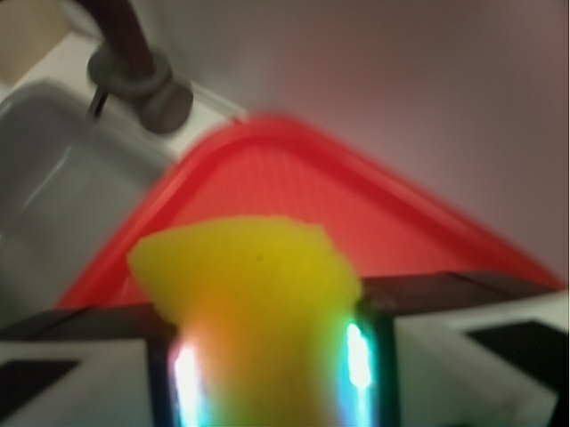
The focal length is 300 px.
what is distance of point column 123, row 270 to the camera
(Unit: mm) 161 mm
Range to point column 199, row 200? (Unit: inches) 7.0 in
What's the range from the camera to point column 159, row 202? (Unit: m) 0.163 m
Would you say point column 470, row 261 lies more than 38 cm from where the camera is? no
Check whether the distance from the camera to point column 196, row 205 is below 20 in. yes
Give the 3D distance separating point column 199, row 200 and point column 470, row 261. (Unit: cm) 16.6 cm
